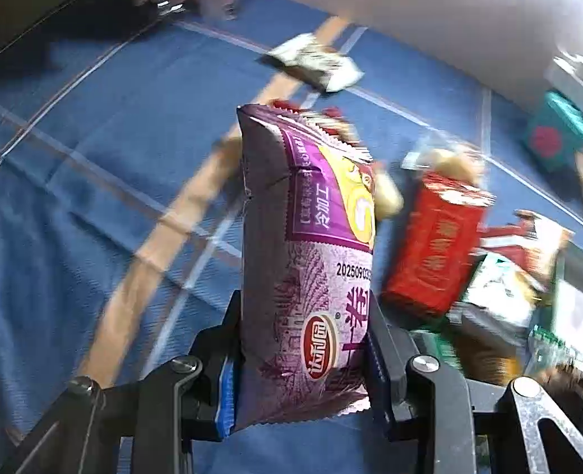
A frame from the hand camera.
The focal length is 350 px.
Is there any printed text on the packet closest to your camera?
Yes, there is.

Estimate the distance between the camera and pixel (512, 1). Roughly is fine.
296 millimetres

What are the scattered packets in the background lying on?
They are lying on a blue cloth with tan and pale stripes.

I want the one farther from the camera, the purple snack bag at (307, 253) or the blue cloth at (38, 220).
the blue cloth

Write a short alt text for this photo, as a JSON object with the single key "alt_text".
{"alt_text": "A black gripper holding a shiny purple and yellow packet above a blue cloth with other colourful packets scattered on it"}

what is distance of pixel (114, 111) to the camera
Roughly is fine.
289 millimetres

